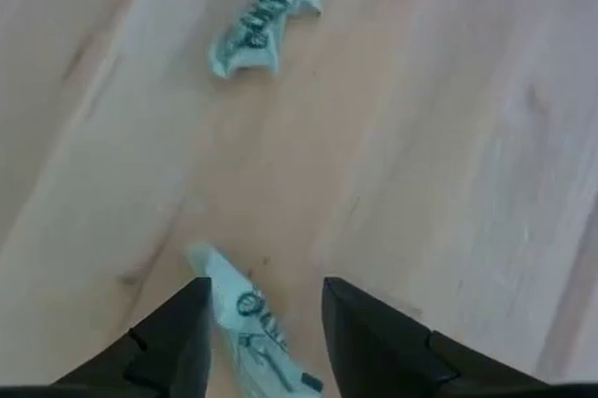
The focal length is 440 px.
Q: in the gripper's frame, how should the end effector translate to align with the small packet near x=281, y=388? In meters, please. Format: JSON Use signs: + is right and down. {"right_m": 0.003, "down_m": 0.034}
